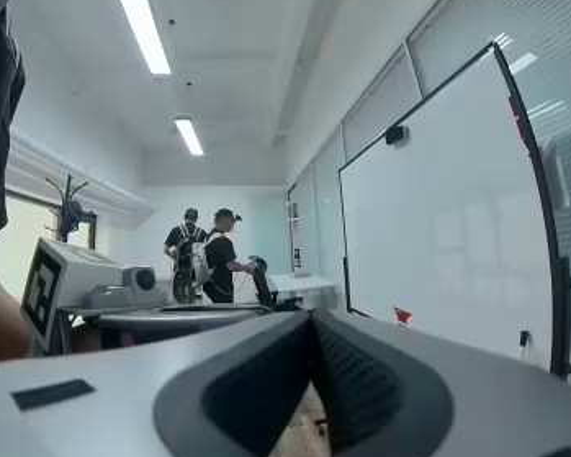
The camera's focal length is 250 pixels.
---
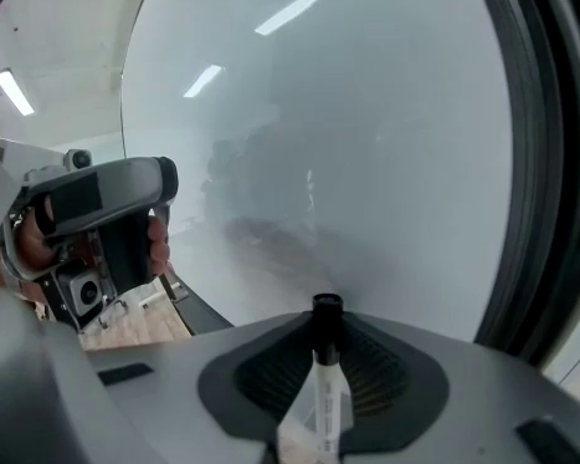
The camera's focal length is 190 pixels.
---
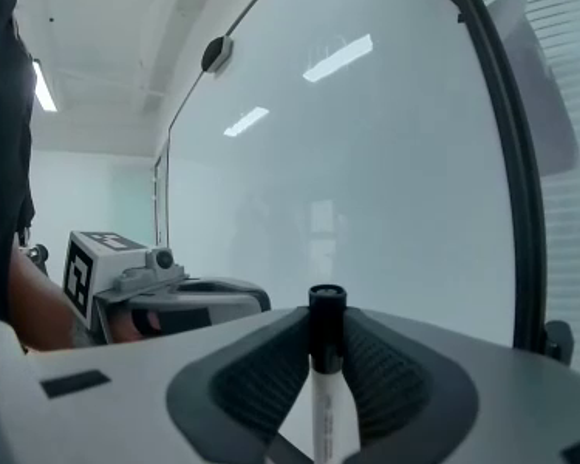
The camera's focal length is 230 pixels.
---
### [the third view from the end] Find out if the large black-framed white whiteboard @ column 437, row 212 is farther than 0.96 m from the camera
nope

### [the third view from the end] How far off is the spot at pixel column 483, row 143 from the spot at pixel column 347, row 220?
around 1.03 m

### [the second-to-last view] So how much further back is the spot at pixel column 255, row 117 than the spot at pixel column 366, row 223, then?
around 0.03 m

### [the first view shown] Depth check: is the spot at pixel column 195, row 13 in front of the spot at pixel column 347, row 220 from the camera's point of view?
nope

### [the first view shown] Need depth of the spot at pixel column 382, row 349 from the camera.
around 0.08 m

